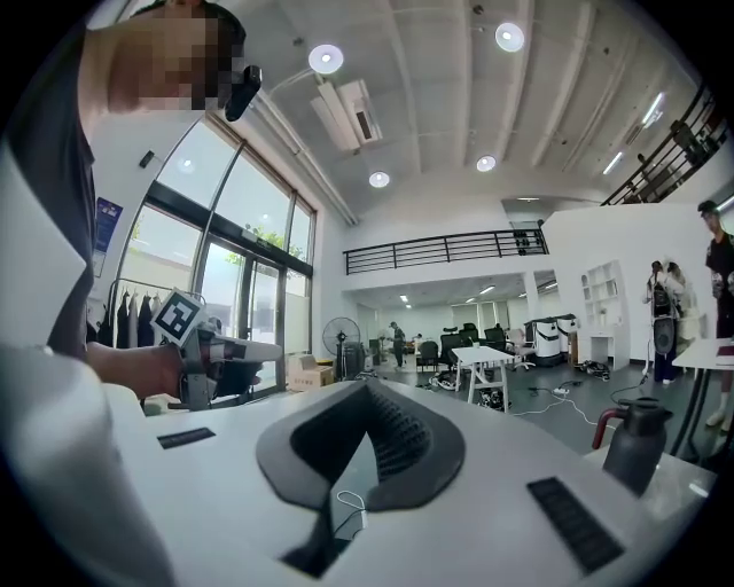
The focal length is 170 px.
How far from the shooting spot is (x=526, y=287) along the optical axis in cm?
365.0

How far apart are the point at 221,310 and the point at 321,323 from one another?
7.232 feet

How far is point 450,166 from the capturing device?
470.7 cm

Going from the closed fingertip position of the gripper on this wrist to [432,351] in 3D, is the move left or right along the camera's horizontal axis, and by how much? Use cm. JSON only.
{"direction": "right", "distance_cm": 143.5}

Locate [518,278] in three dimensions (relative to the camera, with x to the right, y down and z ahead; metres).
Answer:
(4.402, -0.520, 4.127)

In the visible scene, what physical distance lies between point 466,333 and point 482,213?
3679 millimetres

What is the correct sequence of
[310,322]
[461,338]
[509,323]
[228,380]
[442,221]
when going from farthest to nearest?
1. [509,323]
2. [442,221]
3. [310,322]
4. [461,338]
5. [228,380]

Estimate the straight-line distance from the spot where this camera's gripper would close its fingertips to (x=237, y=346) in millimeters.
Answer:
210

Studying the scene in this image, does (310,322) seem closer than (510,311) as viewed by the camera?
Yes

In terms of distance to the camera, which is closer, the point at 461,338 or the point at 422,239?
the point at 461,338

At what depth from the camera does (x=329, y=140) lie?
11.699ft

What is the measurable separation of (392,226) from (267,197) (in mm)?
3552

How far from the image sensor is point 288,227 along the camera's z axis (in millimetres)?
3455

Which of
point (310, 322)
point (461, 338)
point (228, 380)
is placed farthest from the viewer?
point (310, 322)

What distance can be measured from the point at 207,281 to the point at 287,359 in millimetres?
2015

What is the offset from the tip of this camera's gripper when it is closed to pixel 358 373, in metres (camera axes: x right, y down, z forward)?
(-0.228, 1.735, 3.684)

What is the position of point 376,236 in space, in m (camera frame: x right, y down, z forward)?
(0.254, -1.837, 5.219)

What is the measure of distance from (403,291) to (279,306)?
144.54 inches

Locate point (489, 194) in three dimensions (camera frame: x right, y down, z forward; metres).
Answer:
(3.809, -3.211, 4.364)

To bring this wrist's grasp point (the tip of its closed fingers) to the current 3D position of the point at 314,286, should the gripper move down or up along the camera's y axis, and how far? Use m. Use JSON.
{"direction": "up", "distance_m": 0.288}

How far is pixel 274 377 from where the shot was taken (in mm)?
2762

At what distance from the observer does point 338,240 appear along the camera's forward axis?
5067 mm

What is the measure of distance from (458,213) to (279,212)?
4863mm

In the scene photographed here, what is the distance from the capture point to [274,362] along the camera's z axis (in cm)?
284.0

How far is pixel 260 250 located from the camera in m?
2.647

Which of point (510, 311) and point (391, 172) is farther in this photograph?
point (510, 311)

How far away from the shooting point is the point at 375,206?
213.36 inches
